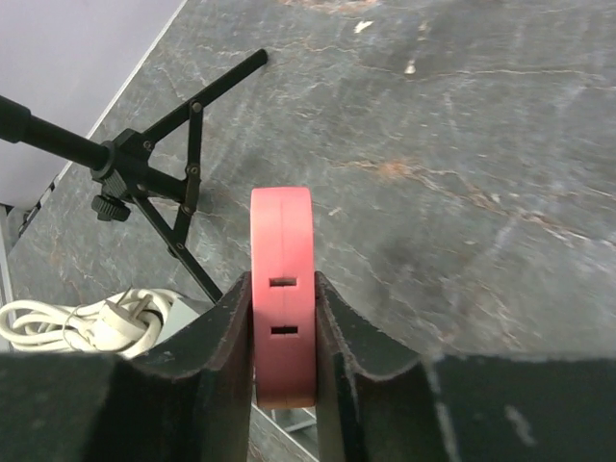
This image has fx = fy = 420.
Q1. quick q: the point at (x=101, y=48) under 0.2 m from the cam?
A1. No

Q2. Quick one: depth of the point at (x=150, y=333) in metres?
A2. 0.257

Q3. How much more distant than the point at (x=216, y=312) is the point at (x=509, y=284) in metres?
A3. 0.070

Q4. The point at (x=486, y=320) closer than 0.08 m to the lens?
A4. No

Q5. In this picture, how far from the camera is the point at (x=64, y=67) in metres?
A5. 0.407

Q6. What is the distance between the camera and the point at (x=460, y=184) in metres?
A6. 0.194

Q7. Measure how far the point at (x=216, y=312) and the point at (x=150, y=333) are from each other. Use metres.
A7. 0.177

